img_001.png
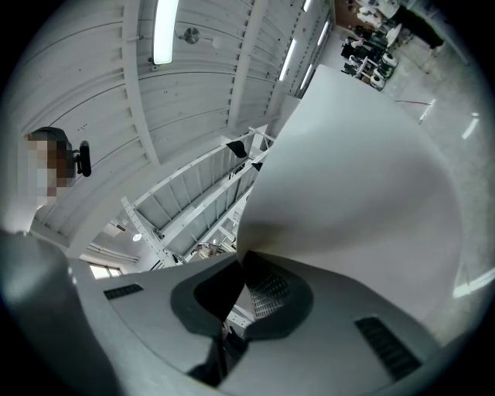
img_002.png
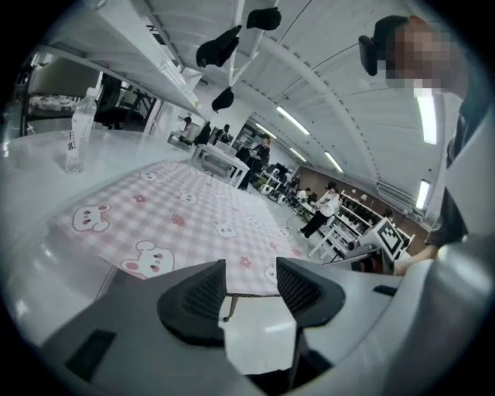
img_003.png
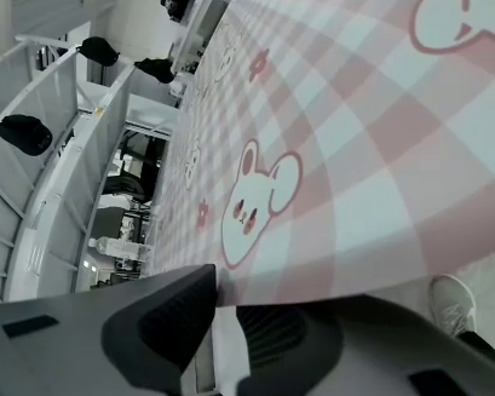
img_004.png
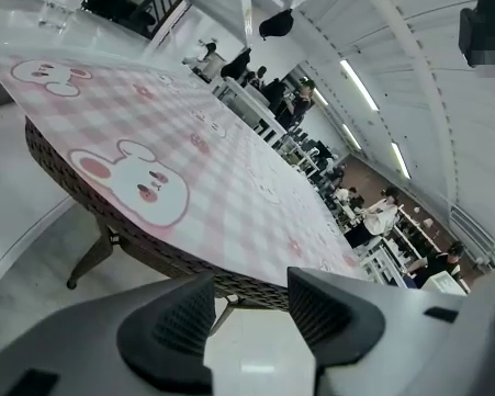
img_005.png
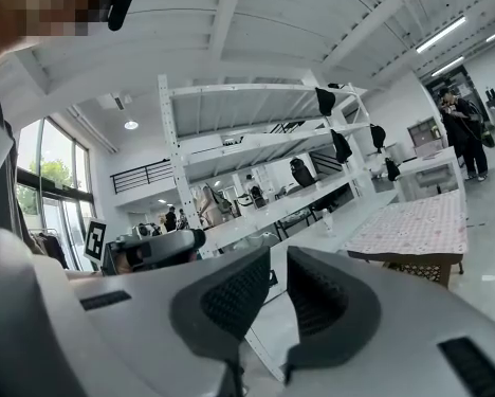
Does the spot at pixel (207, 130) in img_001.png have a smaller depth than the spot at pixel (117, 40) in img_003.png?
Yes.

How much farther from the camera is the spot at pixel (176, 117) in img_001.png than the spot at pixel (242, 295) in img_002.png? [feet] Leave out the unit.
3.7

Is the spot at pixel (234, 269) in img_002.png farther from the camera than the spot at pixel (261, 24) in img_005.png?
No.

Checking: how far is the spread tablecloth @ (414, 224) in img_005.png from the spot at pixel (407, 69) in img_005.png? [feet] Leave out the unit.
16.3

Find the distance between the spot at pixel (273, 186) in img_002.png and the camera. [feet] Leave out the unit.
15.2

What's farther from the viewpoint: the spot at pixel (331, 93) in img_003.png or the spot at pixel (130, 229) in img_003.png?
spot at pixel (130, 229) in img_003.png

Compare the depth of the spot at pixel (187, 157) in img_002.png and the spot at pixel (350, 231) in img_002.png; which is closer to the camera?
spot at pixel (187, 157) in img_002.png

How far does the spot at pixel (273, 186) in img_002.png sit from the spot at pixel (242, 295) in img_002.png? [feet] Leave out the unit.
15.2

